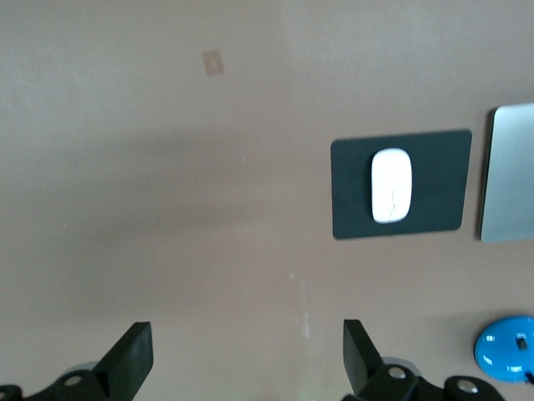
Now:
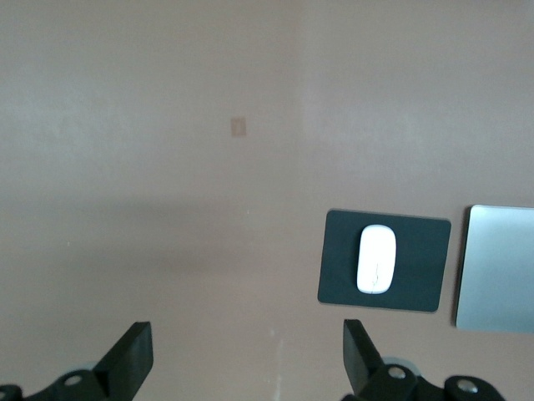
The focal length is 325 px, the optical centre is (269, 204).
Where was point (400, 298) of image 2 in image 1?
[420, 222]
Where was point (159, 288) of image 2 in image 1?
[169, 253]
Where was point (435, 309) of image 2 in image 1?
[458, 227]
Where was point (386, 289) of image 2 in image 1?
[405, 215]
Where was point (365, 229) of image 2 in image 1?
[375, 155]
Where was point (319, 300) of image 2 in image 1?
[336, 237]
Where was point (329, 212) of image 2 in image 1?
[333, 144]
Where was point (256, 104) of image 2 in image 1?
[228, 30]
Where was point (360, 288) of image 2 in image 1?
[376, 219]
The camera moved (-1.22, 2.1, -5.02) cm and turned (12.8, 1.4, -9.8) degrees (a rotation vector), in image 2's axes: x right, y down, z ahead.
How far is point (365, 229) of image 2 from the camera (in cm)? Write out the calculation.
Match in image 1: (375, 155)
Lens distortion: small
Without the rotation = (375, 155) rotated by (-12.8, -1.4, 9.8) degrees = (367, 246)
Parallax in y = 246 - 229 = 17 px
Pixels from centre = 246 - 204 = 42 px
Depth = (focal length · move down - pixels from centre · move ahead) / parallax = (325 · 2.1 - 42 · (-5.02)) / 17 = (682.5 - (-210.84)) / 17 = 893.34 / 17 = 52.5 cm
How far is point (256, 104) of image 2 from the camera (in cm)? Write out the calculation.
Match in image 1: (228, 30)
Lens distortion: small
Without the rotation = (228, 30) rotated by (-12.8, -1.4, 9.8) degrees = (246, 110)
Parallax in x = 246 - 256 = -10 px
Pixels from centre = 246 - 269 = -23 px
Depth = (focal length · move right - pixels from centre · move ahead) / parallax = (325 · (-1.22) - (-23) · (-5.02)) / (-10) = (-396.5 - 115.46) / (-10) = -511.96 / (-10) = 51.2 cm
